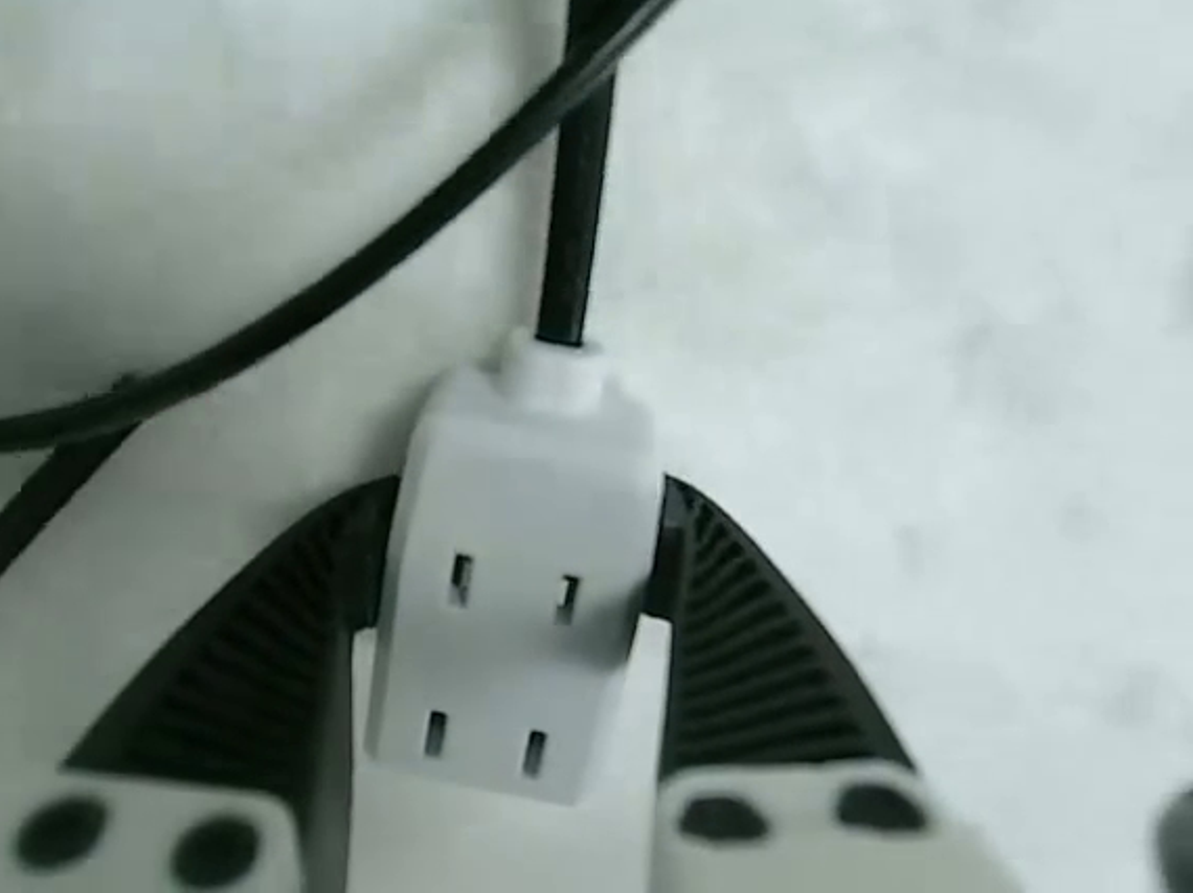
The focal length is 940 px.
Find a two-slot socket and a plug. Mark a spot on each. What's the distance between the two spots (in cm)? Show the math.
Two-slot socket: pixel (461, 580), depth: about 12.6 cm
Plug: pixel (530, 496), depth: about 11.9 cm
Offset across the image: about 1.5 cm
Depth offset = 12.6 - 11.9 = 0.7 cm
Total distance = sqrt(offset across the image^2 + depth offset^2) = sqrt(1.5^2 + 0.7^2) = 1.7 cm
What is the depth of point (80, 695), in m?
0.153
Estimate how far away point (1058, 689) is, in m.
0.160
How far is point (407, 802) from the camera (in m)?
0.163
